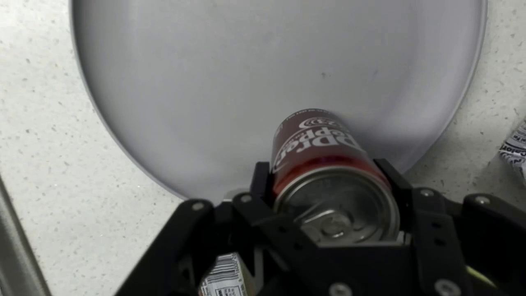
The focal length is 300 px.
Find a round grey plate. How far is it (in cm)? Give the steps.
Pixel: (203, 68)
Edges: (93, 101), (460, 101)
Size in the image = 460 - 93 = 367 px
Real size ≈ 25.3 cm
Distance = focal length × real size / size in the image = 300 × 25.3 / 367 = 20.7 cm
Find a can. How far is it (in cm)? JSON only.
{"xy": [331, 188], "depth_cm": 13.2}
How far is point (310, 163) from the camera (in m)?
0.13
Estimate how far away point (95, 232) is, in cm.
25.6
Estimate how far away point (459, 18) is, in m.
0.19
